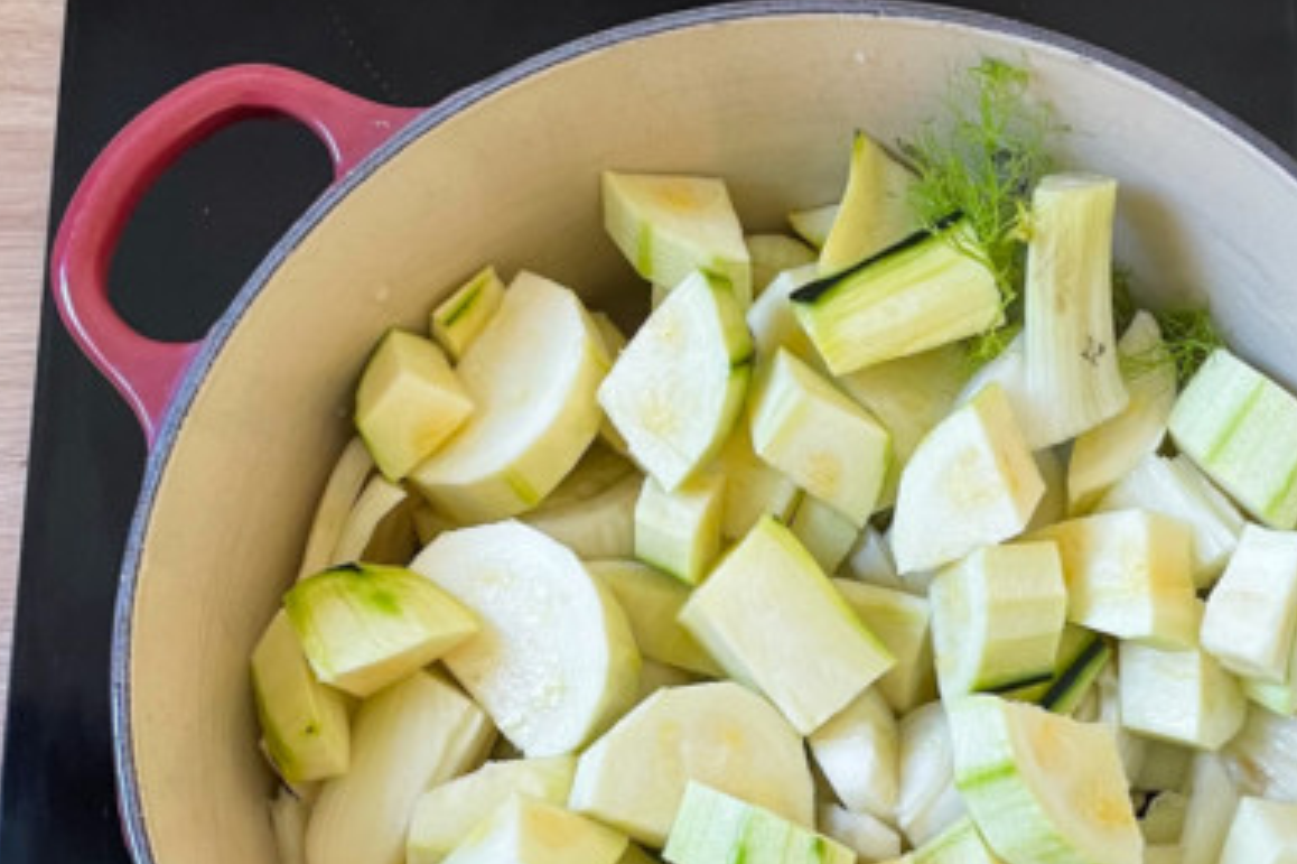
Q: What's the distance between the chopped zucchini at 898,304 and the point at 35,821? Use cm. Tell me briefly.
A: Roughly 21.4 centimeters in a straight line.
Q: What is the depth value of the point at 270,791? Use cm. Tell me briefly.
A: 64.1 centimeters, roughly.
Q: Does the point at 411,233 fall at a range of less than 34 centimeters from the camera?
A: No
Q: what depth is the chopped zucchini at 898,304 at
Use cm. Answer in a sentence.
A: Its depth is about 62.0 centimeters.
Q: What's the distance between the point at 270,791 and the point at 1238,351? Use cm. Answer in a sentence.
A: That's roughly 22.5 centimeters.
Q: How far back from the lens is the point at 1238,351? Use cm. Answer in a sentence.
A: I'd estimate 65.7 centimeters.
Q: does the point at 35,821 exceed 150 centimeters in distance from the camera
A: No
